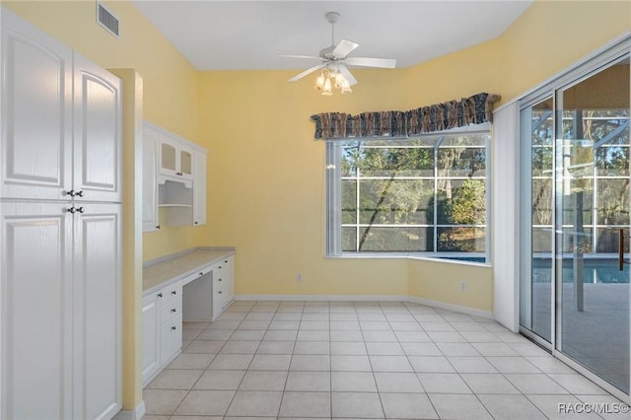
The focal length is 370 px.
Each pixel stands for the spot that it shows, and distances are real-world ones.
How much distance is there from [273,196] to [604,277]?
12.4 feet

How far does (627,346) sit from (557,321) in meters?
0.73

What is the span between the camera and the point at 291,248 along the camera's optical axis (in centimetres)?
521

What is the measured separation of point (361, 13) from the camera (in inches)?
144

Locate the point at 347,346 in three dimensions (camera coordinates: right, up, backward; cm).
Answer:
(30, -129, -347)

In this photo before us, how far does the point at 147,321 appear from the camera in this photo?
9.00 feet

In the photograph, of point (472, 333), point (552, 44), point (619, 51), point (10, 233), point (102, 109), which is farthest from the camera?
point (472, 333)

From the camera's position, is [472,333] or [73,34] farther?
[472,333]

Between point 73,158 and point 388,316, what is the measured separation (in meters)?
3.67

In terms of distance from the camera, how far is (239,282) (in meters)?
5.23

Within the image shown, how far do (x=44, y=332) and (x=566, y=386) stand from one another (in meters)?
3.30

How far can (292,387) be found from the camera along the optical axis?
105 inches

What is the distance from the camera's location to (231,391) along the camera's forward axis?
2623 millimetres

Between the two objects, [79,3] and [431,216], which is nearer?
[79,3]

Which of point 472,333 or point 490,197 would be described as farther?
point 490,197

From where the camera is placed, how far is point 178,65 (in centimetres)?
457

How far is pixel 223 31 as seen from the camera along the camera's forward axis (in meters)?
4.03

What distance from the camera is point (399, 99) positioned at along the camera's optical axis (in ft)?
16.6

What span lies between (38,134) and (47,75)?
276 millimetres

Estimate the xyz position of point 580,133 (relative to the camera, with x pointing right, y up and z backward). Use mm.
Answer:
(2135, 616, -2953)

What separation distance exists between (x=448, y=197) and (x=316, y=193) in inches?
70.9

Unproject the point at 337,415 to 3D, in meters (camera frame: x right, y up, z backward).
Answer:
(0.14, -1.30, -2.32)

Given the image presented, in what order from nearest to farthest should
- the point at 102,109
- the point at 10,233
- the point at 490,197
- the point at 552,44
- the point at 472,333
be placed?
the point at 10,233
the point at 102,109
the point at 552,44
the point at 472,333
the point at 490,197
